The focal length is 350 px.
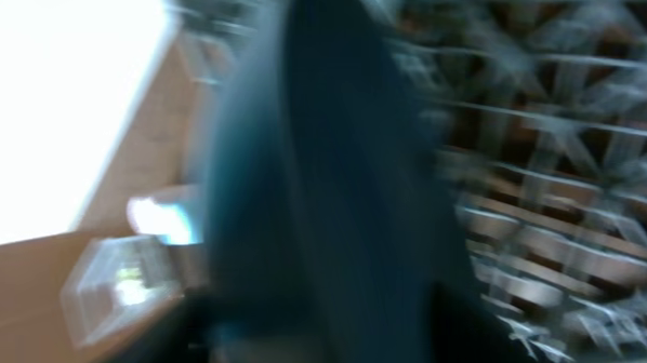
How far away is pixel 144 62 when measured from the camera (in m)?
0.59

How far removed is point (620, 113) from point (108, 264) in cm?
82.6

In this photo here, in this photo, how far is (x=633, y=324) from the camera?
0.22 metres

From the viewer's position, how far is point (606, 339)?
0.23m

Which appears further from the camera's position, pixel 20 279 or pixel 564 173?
pixel 20 279

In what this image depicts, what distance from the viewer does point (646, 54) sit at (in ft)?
0.66

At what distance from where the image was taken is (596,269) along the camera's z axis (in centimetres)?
22.7

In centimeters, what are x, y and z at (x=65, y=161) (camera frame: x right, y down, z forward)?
(-55.6, -4.3, 75.0)

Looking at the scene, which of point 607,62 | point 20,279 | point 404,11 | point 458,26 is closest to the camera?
point 607,62

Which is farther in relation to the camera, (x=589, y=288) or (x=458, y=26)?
(x=458, y=26)

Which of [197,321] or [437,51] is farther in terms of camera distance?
[437,51]

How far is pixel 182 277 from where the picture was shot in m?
0.62

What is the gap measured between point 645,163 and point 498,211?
89 millimetres

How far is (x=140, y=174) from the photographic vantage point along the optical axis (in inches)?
27.44

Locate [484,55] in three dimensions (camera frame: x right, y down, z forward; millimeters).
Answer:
(116, -91, 253)

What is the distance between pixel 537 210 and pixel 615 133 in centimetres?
6.6

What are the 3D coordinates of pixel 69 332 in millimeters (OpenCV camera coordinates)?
(-727, 433, 996)

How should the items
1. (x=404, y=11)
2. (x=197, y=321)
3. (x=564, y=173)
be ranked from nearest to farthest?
(x=197, y=321), (x=564, y=173), (x=404, y=11)

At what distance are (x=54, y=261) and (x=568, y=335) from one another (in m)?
1.28

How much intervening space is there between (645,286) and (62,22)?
665 mm

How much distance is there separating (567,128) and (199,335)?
250 millimetres

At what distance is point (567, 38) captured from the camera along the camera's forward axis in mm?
221

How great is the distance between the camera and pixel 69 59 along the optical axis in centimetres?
52.3
